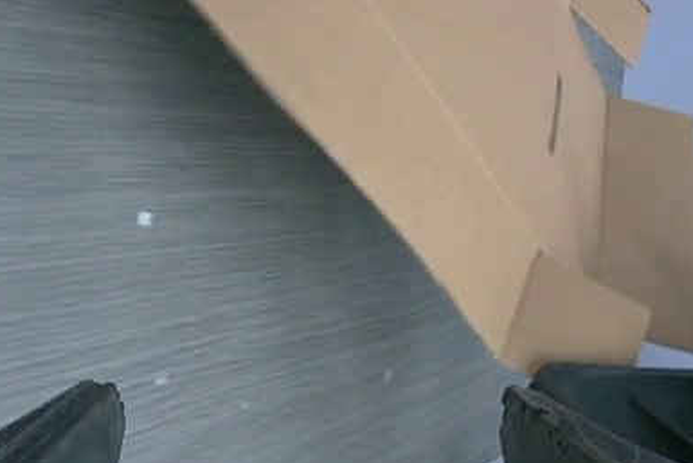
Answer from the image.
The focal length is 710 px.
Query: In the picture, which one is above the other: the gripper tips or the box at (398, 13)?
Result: In the picture, the box at (398, 13) is above the gripper tips.
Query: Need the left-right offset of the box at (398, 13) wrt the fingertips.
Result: Best guess: 3.0 centimetres to the right.
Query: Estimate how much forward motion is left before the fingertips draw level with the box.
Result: Something like 16.0 centimetres.
